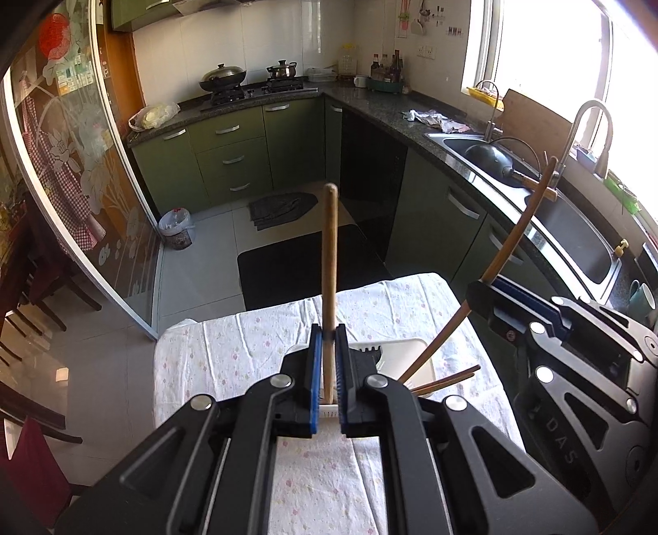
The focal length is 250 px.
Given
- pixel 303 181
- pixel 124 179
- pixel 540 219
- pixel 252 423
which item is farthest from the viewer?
pixel 303 181

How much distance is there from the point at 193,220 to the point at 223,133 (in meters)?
0.736

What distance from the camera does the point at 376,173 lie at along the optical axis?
1110 millimetres

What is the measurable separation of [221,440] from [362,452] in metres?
0.317

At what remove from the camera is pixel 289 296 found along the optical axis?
130.5cm

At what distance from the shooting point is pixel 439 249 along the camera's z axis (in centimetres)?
84.0

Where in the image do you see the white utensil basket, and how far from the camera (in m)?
(405, 352), 0.241 m

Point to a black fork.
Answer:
(370, 352)

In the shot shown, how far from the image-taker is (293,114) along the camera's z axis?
137.4 centimetres

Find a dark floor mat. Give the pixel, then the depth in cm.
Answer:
(288,268), 142.9 cm

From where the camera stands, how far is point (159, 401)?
0.323 meters

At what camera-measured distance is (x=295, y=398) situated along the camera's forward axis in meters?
0.076

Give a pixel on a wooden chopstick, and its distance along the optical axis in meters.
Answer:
(329,264), 0.107 meters

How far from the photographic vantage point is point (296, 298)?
1296 millimetres

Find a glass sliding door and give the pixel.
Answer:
(95, 185)

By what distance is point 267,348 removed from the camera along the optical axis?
0.400 m

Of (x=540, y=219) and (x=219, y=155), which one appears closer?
(x=540, y=219)

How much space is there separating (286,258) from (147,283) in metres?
0.869

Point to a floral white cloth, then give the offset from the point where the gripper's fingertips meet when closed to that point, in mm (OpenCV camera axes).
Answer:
[230,350], offset (-163, 102, 264)

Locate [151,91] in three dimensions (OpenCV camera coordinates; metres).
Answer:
(-1.340, -1.361, 1.202)

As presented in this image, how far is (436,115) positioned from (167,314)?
5.809ft

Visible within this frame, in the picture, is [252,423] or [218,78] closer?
[252,423]

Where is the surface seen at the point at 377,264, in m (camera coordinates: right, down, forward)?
(0.280, -0.033, 1.391)
